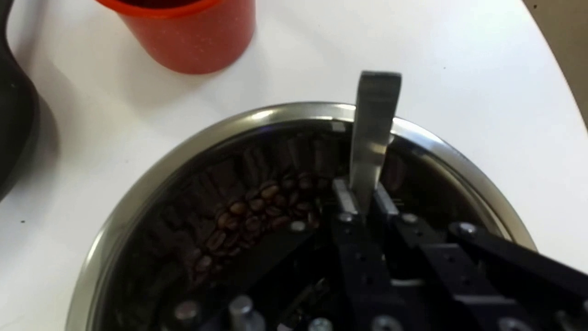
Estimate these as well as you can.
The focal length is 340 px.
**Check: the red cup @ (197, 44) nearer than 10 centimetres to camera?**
nope

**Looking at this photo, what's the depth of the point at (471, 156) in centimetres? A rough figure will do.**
roughly 23 centimetres

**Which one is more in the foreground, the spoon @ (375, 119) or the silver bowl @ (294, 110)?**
the spoon

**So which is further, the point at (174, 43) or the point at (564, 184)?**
the point at (564, 184)

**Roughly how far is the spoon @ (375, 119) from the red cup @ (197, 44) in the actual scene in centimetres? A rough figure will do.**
roughly 11 centimetres

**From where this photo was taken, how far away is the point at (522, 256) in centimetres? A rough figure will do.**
roughly 11 centimetres

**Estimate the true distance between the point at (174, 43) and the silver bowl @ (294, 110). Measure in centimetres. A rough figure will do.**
roughly 7 centimetres

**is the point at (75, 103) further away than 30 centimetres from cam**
nope

